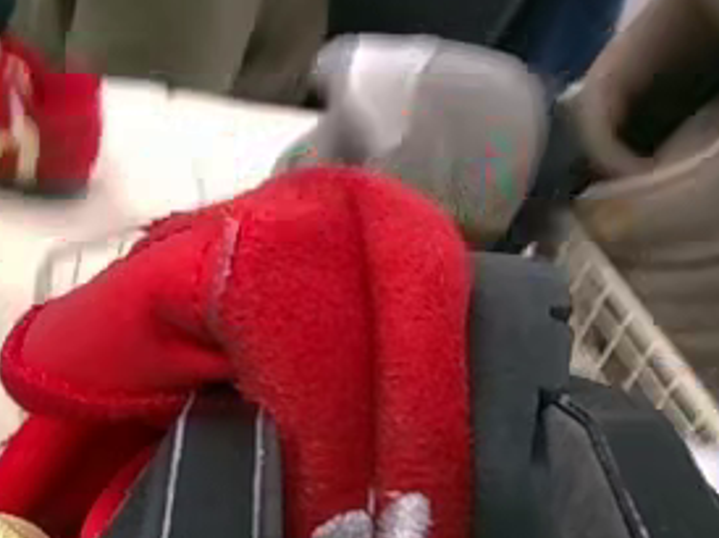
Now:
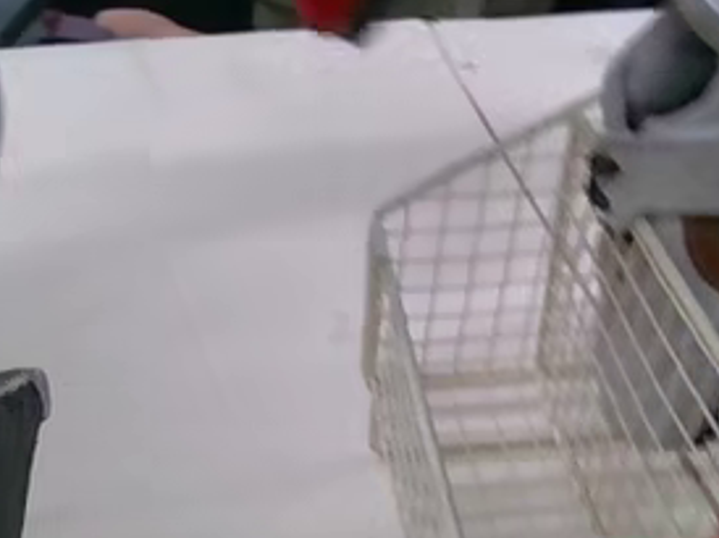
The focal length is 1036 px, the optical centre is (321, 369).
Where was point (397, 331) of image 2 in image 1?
hidden
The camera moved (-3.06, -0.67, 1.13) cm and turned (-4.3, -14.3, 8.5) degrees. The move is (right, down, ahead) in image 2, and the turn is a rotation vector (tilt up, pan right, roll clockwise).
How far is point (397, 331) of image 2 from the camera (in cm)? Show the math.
Same point in image 1: hidden, so can't triangulate
Depth by eye ≈ 33.5 cm
